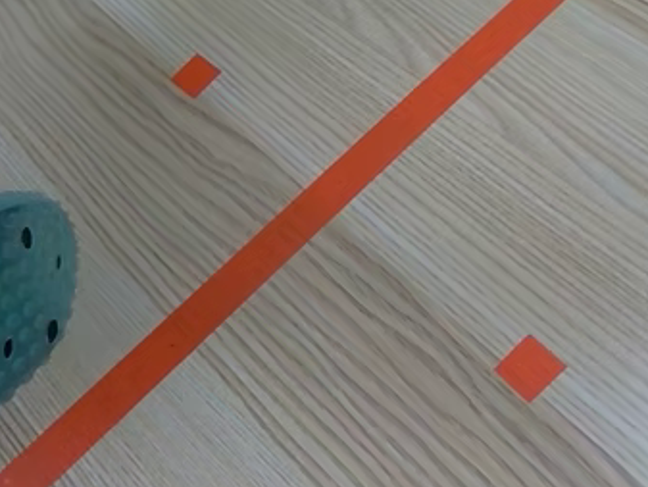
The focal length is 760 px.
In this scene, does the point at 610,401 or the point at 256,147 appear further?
the point at 256,147

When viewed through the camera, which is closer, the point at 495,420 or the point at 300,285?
the point at 495,420

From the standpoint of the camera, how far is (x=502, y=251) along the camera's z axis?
0.311 m

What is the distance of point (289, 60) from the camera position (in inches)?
14.95

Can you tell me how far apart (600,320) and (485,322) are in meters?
0.046

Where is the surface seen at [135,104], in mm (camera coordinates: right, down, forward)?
(-93, -69, 389)

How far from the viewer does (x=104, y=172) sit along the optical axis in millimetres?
375

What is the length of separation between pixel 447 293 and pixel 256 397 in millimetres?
87

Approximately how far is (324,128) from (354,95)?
0.023m

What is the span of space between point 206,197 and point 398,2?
13.9 cm

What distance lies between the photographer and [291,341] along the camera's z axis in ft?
1.039

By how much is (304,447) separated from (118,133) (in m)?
0.183

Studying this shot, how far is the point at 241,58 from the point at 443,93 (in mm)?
106

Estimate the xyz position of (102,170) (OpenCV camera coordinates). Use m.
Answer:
(-0.104, -0.035, 0.376)

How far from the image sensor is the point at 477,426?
284 millimetres

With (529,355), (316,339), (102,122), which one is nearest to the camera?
(529,355)

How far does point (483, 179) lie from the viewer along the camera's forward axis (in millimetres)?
327

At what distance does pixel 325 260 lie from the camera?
328 millimetres

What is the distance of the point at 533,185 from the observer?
32.0 cm

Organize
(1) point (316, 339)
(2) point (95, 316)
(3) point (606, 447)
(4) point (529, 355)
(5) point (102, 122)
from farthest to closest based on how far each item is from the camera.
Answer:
1. (5) point (102, 122)
2. (2) point (95, 316)
3. (1) point (316, 339)
4. (4) point (529, 355)
5. (3) point (606, 447)

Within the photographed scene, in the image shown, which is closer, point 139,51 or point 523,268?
point 523,268

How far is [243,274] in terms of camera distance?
33.5 cm

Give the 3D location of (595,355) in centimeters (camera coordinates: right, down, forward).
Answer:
(10.5, 4.4, 28.4)
